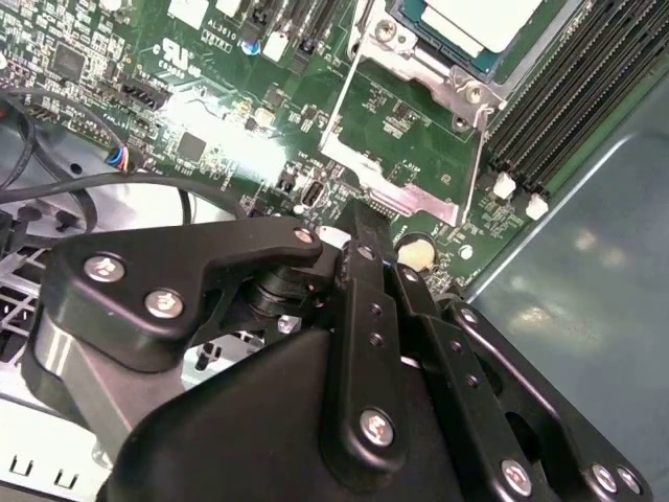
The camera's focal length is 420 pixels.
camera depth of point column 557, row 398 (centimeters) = 10.3
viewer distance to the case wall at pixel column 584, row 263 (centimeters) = 18.4
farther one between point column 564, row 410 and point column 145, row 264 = point column 564, row 410
